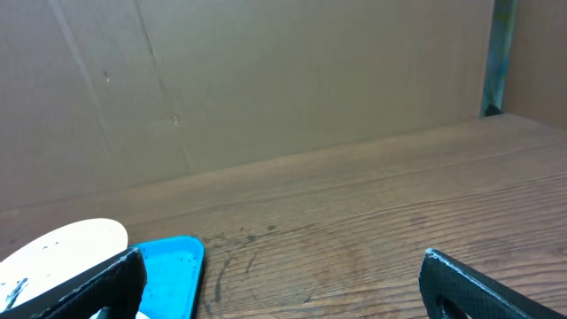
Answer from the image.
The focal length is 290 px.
<question>Please verify whether the lens is less than 0.9 m from the narrow greenish vertical strip located at <503, 53>. (yes/no)</question>
<answer>yes</answer>
<question>I need to know: is the spot at pixel <485, 155> over 0.2 m from the camera? (yes/no)</question>
<answer>yes</answer>
<question>From where this photo was taken, how far away is the spot at pixel <100, 260>?</question>
<answer>0.394 m</answer>
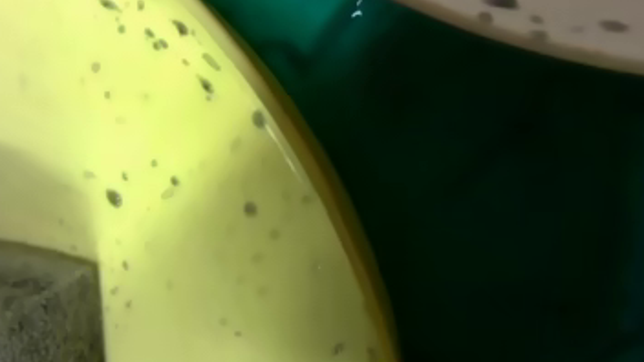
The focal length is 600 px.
<question>Please verify whether the lens is less than 0.06 m from the spot at pixel <125, 298>. (yes/no)</question>
<answer>no</answer>
<question>I need to know: is the spot at pixel <174, 15> over 0.2 m from the camera? (yes/no)</question>
<answer>no</answer>
<question>From where this photo was taken, how far away is the spot at pixel <194, 116>?</question>
<answer>0.107 m</answer>
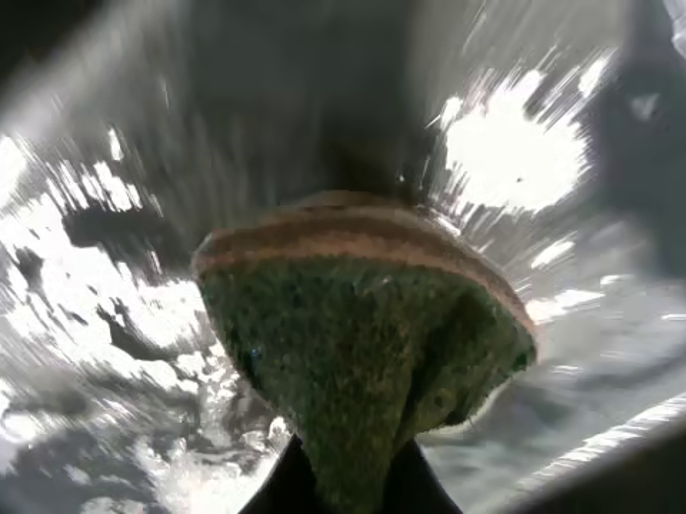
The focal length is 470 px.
<question>Please verify whether the lens is less than 0.29 m from the spot at pixel <125, 401>. (yes/no)</question>
<answer>yes</answer>
<question>I need to know: is the spot at pixel <23, 204> over 0.27 m from the camera? (yes/no)</question>
<answer>no</answer>
<question>From where this photo was taken, how far away is the spot at pixel <543, 321>?</question>
<answer>0.122 m</answer>
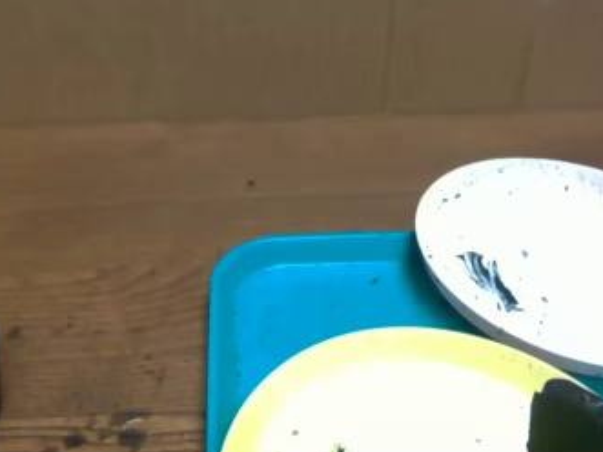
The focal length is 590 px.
<question>Please verify whether the lens is less than 0.2 m from the yellow-green plate located at <425, 432>. (yes/no)</question>
<answer>no</answer>
<question>I need to know: is the spot at pixel <310, 416> over 0.1 m from the camera? (yes/no)</question>
<answer>yes</answer>
<question>From where this photo was taken, how far away is the spot at pixel <498, 15>?</question>
<answer>0.598 m</answer>
